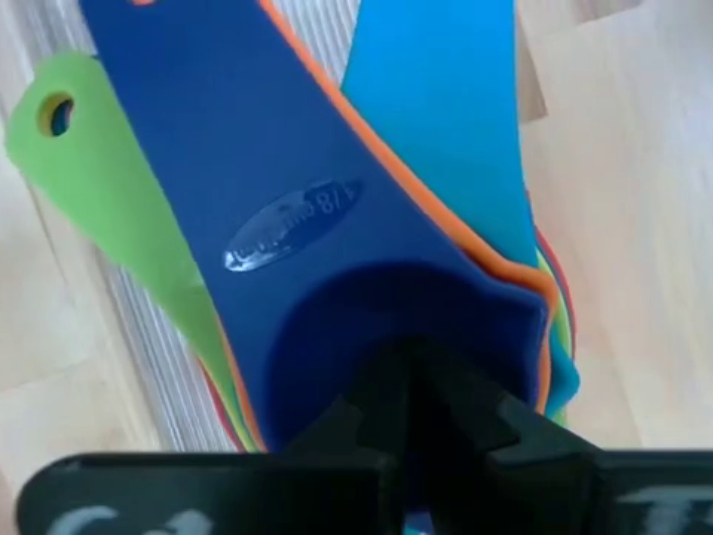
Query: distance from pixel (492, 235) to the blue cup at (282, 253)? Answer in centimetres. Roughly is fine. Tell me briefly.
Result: The vector from pixel (492, 235) to the blue cup at (282, 253) has a length of 4 centimetres.
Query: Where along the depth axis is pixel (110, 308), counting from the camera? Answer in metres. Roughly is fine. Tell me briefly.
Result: The depth of pixel (110, 308) is 0.16 metres.
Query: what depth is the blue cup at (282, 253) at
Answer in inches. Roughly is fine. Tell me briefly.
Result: The camera sees the blue cup at (282, 253) at a depth of 4 inches.
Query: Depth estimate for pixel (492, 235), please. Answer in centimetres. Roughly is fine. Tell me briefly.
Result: In camera coordinates, pixel (492, 235) has a depth of 10 centimetres.
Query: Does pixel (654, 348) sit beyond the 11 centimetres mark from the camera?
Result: Yes
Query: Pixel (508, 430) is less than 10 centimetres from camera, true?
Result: Yes
